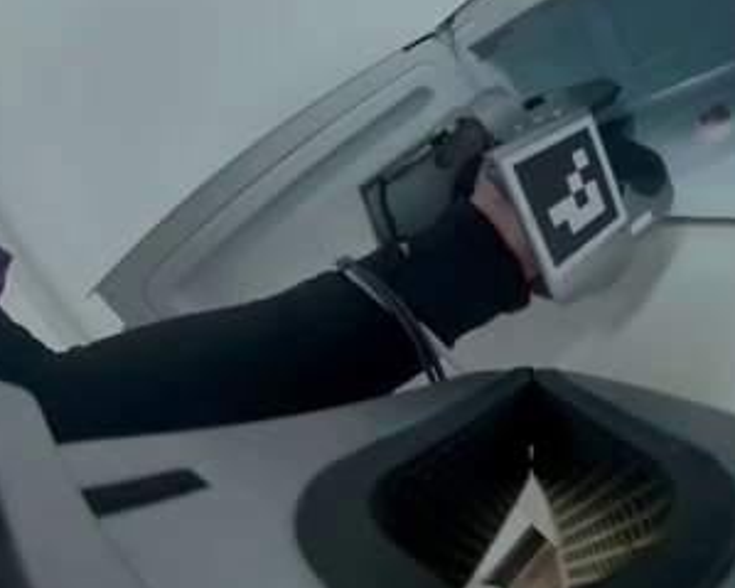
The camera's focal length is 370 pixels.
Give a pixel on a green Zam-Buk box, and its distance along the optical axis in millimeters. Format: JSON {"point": null, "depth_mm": null}
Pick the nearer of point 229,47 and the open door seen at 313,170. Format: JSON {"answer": "open door seen at 313,170"}
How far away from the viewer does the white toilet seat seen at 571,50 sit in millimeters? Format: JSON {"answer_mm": null}
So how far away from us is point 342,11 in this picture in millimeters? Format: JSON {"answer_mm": 483}
